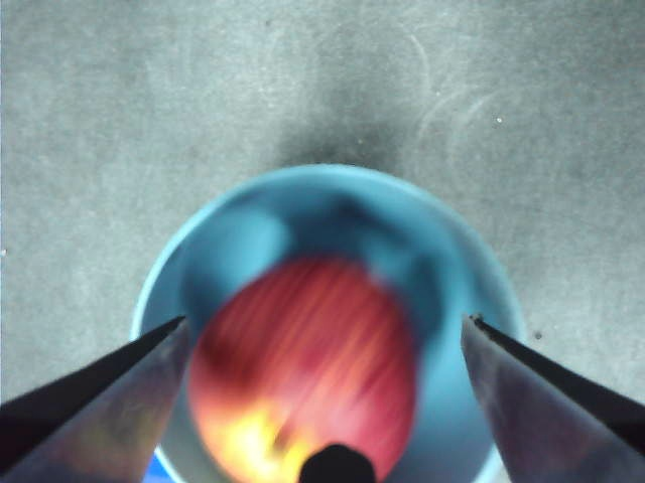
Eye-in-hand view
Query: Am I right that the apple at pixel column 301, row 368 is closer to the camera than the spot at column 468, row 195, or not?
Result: Yes
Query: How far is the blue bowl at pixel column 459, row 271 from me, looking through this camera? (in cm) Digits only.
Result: 16.1
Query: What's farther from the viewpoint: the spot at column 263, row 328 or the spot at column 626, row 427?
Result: spot at column 263, row 328
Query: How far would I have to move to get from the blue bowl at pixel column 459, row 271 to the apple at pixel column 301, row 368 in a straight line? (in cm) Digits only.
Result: 6.7
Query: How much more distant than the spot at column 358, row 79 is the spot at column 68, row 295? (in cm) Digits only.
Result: 3.5
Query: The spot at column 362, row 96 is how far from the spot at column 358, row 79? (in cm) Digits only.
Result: 0.7
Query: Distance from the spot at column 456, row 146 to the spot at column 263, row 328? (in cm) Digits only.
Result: 10.5
